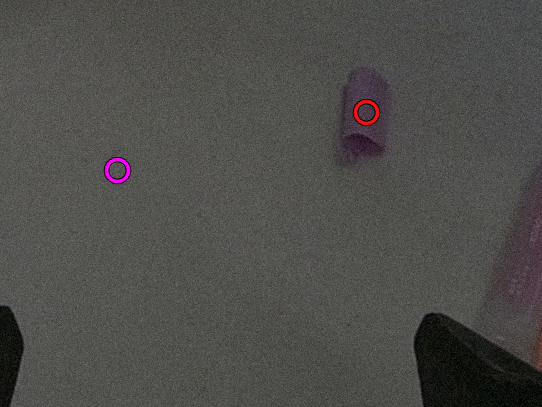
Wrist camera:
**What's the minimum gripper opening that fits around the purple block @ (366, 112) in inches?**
1 in

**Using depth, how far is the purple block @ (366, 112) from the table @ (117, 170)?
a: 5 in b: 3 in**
a

